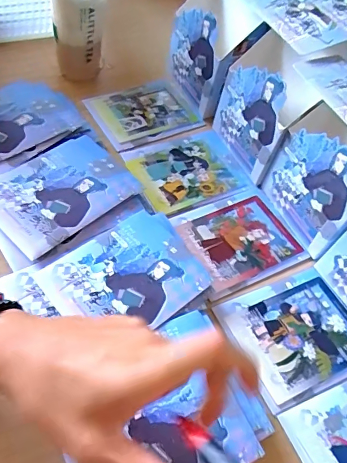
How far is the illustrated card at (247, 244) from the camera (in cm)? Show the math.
Opposite edges: (209, 297), (306, 252)
Real span ≈ 12.3 cm
Apparent span = √((306 - 209)² + (297 - 252)²) = 107 px
Focal length ≈ 410 px
Distance = focal length · real span / apparent span = 410 · 12.3 / 107 = 47.1 cm
